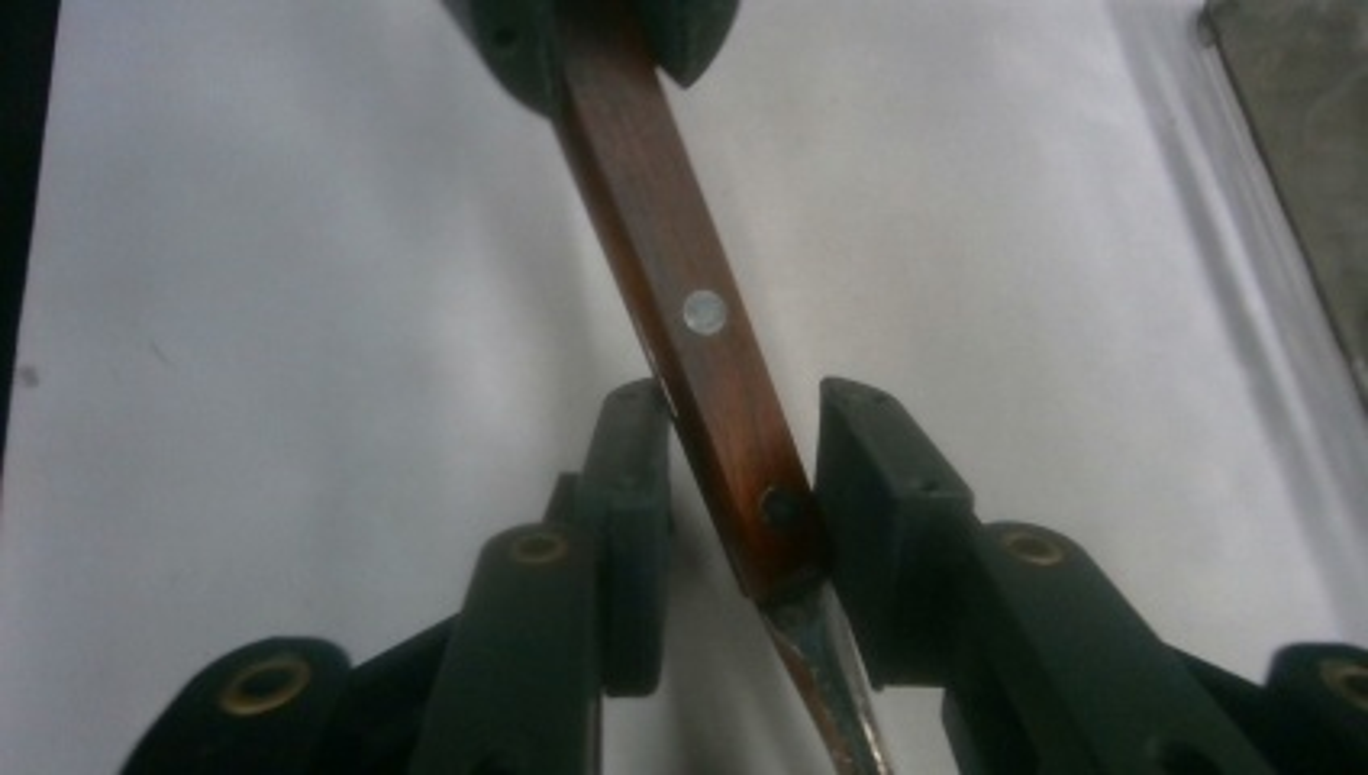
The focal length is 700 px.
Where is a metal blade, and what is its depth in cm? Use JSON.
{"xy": [827, 686], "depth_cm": 8.0}
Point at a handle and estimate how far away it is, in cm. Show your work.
Location: (679, 276)
Endpoints: (632, 315), (735, 276)
Size in pixels = sqrt((735 - 632)^2 + (315 - 276)^2) = 110 px
Real size ≈ 1.2 cm
Depth = focal length * real size / size in pixels = 700 * 1.2 / 110 = 7.6 cm
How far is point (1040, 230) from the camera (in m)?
0.150
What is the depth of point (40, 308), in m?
0.107
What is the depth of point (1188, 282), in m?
0.154
